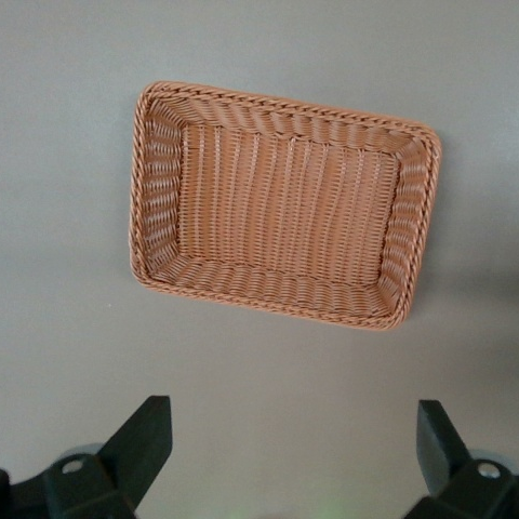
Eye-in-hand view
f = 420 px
Lining the jaws up with the brown basket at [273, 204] requires a translation of 52 mm left and 105 mm up.
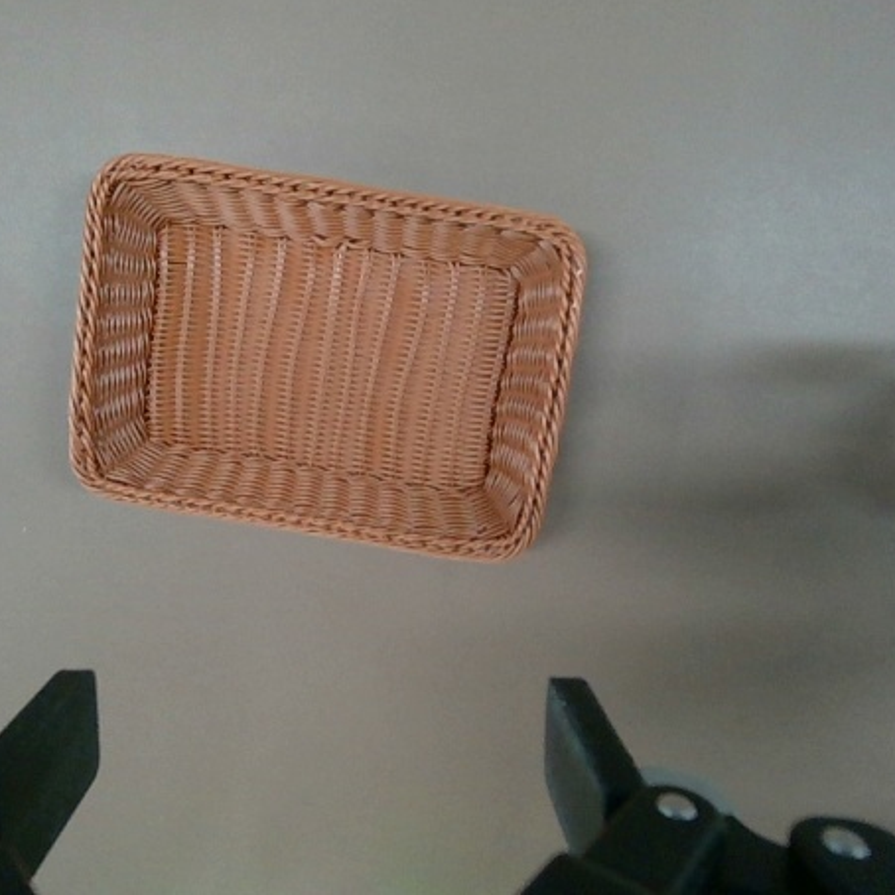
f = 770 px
Lining the jaws up with the brown basket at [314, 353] requires a translation of 34 mm left and 83 mm up.
